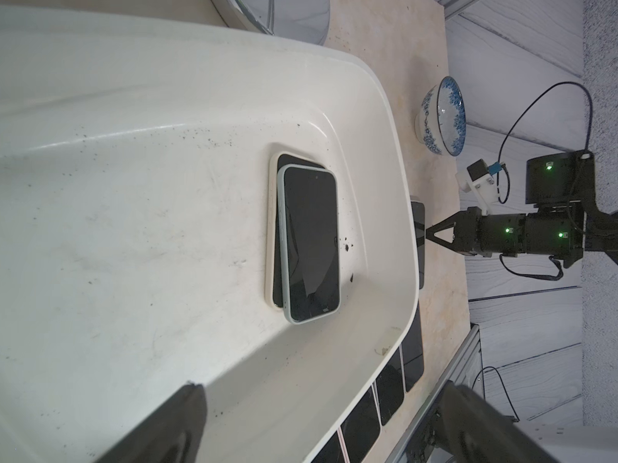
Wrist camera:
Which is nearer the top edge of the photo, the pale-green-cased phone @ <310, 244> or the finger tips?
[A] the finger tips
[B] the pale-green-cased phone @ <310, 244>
B
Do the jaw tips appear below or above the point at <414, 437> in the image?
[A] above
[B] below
A
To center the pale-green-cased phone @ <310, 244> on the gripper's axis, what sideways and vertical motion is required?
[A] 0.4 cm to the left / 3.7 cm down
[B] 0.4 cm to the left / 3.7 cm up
A
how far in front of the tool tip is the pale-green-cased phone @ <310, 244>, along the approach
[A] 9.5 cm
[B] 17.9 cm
B
